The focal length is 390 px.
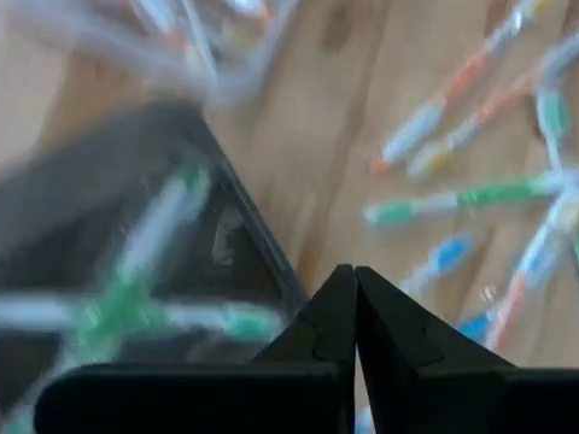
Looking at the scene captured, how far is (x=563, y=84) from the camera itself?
27.3 cm

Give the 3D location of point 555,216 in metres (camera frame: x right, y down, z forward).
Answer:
(0.181, 0.000, 0.253)

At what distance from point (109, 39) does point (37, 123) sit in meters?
0.068

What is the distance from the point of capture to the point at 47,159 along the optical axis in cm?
24.6

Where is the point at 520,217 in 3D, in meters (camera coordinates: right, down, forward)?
(0.162, 0.000, 0.263)

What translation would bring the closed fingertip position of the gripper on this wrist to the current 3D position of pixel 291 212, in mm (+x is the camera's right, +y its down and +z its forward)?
(-16, -23, 148)

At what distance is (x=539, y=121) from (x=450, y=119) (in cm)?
6.7

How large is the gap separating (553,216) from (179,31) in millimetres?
277

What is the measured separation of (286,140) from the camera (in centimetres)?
25.8

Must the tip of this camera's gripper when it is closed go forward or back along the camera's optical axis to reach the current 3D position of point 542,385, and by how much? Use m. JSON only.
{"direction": "back", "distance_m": 0.076}

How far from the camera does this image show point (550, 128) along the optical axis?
263 mm

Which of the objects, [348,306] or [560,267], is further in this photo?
[560,267]

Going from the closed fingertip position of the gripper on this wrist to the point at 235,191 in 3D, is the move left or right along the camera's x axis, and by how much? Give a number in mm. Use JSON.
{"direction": "left", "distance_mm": 51}

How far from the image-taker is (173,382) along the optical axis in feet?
0.114

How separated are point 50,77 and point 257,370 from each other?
0.906ft

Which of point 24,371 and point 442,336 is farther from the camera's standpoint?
point 24,371

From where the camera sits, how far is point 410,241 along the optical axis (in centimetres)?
25.9

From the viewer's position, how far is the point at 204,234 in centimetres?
25.1

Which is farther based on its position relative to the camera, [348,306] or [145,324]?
[145,324]

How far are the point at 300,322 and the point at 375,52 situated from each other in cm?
24.2

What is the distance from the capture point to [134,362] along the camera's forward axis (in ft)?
0.793

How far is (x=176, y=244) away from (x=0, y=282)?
102mm

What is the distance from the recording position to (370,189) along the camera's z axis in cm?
25.9

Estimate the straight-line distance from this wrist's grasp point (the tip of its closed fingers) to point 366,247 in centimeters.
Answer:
15.3

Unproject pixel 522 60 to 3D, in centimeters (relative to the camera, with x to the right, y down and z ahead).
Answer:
(16.9, -11.3, 27.1)

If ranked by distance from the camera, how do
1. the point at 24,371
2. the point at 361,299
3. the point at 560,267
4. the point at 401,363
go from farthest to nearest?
the point at 560,267, the point at 24,371, the point at 361,299, the point at 401,363

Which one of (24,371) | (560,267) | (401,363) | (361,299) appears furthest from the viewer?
(560,267)
